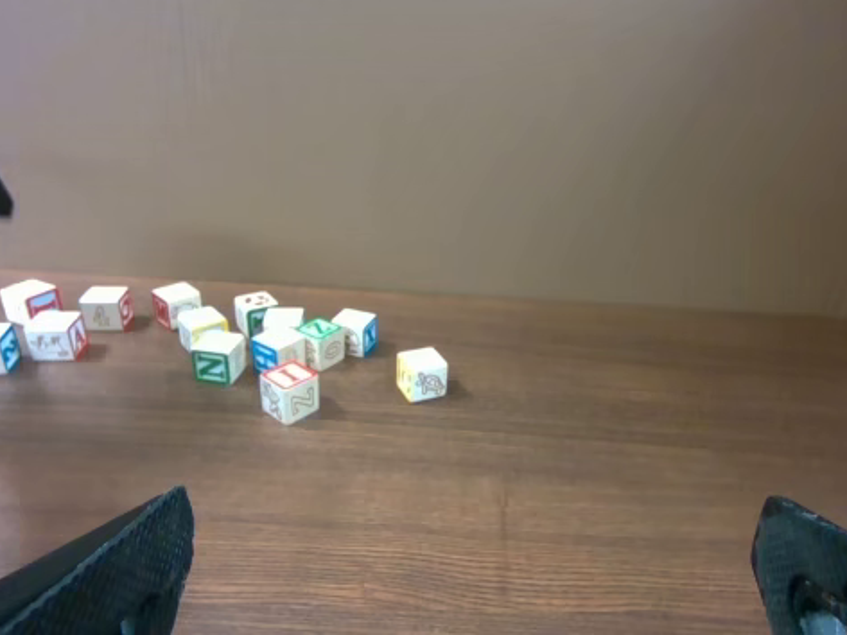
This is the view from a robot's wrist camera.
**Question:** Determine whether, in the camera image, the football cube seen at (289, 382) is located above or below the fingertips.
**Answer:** above

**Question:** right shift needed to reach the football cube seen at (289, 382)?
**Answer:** no

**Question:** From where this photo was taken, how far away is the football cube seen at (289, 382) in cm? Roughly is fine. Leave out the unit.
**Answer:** 40

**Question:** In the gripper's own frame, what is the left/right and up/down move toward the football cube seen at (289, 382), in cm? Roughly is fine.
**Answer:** 13 left; 14 down

